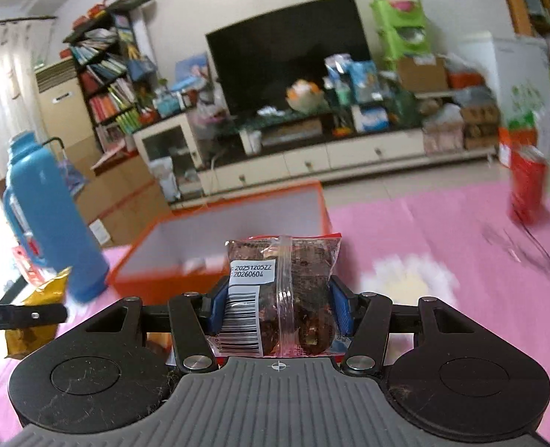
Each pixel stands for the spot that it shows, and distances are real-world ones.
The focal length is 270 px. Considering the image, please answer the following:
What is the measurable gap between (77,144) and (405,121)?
8.051ft

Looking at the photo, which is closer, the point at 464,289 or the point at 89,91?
the point at 464,289

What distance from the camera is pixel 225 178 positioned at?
5.421 ft

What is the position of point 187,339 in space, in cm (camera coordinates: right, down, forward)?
(-2.4, 3.2, 6.8)

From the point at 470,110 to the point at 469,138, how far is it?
17.1 centimetres

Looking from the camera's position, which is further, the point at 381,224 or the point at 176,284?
the point at 381,224

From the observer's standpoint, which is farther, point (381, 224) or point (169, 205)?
point (169, 205)

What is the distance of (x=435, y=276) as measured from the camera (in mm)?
298

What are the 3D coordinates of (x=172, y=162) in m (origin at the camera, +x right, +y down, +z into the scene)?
(-0.701, -0.410, 1.776)

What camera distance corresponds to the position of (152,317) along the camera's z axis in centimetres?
8.6

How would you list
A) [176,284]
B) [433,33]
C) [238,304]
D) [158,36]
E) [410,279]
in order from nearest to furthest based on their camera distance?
[238,304] < [176,284] < [410,279] < [433,33] < [158,36]

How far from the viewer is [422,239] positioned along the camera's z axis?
0.365 metres

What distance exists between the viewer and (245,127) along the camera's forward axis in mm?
1591

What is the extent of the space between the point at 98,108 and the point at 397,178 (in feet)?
7.907

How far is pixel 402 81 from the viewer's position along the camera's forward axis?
1.338 meters

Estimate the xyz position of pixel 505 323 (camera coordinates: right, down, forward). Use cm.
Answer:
(23.9, 10.7, 20.0)

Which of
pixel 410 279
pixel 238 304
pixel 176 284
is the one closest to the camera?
pixel 238 304

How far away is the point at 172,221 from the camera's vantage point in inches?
17.51

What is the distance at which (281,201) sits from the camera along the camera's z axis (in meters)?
0.402

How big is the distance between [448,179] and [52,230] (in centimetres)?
165.3

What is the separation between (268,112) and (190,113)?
512 mm

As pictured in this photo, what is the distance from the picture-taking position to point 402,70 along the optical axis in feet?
4.228

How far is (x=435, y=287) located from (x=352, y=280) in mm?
107
